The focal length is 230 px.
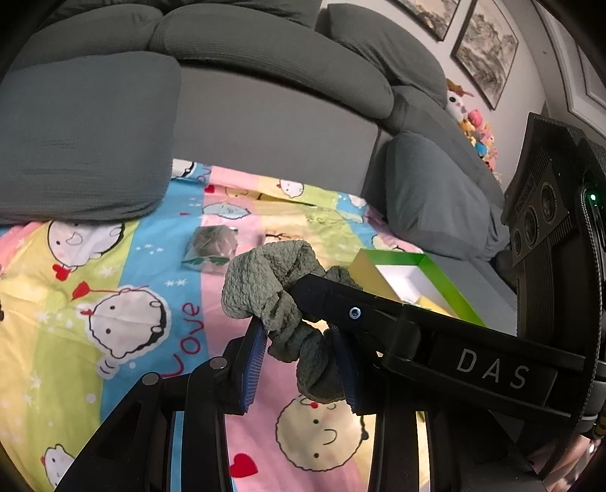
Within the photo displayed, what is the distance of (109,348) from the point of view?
0.17 meters

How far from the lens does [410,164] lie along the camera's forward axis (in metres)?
0.59

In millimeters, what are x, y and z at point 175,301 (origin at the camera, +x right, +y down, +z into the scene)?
(-155, 53, 259)

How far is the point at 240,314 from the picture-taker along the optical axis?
0.377 feet

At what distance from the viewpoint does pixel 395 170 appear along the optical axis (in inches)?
24.65

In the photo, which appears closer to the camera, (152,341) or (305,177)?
(152,341)

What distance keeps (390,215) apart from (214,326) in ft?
2.00

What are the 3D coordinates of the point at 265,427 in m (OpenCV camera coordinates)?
(-0.033, 0.160, 0.178)

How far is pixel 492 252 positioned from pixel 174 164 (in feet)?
5.30

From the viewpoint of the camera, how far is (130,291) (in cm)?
23.8

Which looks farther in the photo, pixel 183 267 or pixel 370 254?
pixel 370 254

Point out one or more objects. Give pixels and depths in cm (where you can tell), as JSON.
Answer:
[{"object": "crumpled grey-green cloth", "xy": [272, 287], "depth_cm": 11.3}, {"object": "open green box", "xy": [435, 272], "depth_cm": 42.5}, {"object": "large grey cushion", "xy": [83, 144]}, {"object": "cartoon blanket", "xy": [113, 287], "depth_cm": 23.2}]

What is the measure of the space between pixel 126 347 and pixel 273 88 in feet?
2.04

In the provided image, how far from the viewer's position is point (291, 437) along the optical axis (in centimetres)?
17.5

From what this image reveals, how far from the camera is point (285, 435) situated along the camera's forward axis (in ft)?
0.57

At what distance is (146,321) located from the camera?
218 mm

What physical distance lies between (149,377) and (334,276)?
0.10 metres

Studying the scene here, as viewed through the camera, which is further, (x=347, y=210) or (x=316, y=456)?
(x=347, y=210)
